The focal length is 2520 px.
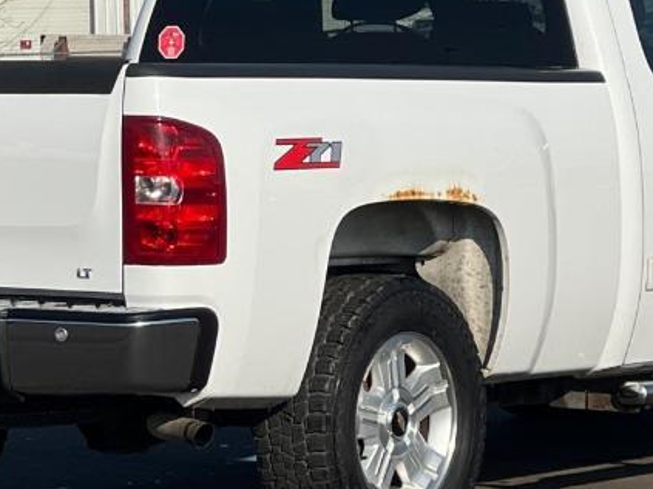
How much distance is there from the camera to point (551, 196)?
8.02 m

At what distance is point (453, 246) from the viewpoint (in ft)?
26.3

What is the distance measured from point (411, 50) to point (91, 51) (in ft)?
112

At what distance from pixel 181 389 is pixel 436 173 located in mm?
1123

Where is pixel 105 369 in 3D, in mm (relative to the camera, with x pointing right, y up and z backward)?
(-601, -340, -6874)

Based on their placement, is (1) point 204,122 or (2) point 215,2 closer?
(1) point 204,122

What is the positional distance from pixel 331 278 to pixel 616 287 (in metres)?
1.16

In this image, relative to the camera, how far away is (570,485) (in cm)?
927

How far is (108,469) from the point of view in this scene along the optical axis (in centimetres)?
969

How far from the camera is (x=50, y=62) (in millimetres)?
7147

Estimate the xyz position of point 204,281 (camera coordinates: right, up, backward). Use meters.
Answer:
(-0.34, -0.10, -6.97)

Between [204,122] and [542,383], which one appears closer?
[204,122]

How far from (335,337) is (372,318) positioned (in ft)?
0.46

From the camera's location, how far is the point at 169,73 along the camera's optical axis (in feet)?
22.7

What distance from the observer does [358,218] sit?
7.72 meters

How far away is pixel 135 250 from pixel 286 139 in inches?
21.5

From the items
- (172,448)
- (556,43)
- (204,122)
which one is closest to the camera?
(204,122)

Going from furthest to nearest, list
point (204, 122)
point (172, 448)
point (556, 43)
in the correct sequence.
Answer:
point (172, 448)
point (556, 43)
point (204, 122)

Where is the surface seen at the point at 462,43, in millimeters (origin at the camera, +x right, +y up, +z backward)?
(467, 690, -8629)

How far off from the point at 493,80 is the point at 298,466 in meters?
1.37

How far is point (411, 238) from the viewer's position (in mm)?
7913

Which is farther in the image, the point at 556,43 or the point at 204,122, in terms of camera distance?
the point at 556,43

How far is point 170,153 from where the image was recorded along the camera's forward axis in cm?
689
